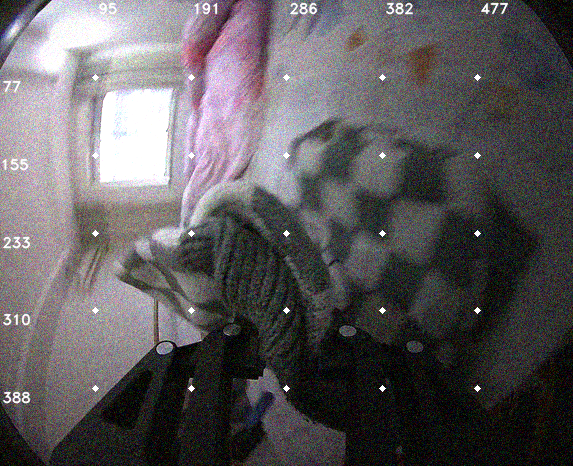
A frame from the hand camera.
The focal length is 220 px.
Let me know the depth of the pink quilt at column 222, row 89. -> About 59.9 cm
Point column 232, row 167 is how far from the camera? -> About 73.8 cm
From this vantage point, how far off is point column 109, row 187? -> About 251.5 cm
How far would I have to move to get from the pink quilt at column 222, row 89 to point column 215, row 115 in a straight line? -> About 11.3 cm
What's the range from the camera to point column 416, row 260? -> About 19.3 cm
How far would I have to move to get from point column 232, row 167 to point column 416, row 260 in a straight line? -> About 68.3 cm
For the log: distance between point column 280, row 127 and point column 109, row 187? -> About 343.2 cm
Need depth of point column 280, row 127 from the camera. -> About 45.5 cm
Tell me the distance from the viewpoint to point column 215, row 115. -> About 69.0 cm
